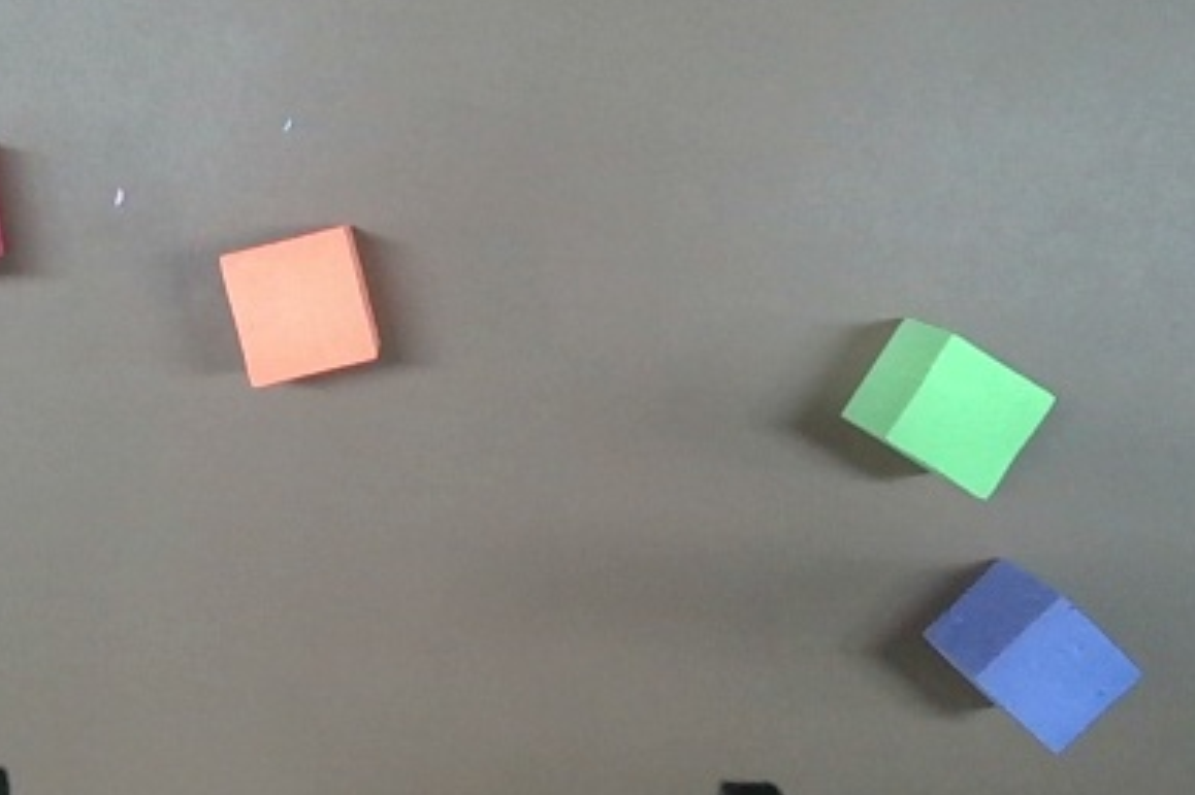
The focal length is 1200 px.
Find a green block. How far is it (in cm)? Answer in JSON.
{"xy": [942, 403], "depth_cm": 56.4}
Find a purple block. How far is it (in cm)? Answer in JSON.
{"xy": [1010, 635], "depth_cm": 59.0}
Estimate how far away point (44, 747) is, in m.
0.639
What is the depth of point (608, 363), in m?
0.621
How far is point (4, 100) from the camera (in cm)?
59.3
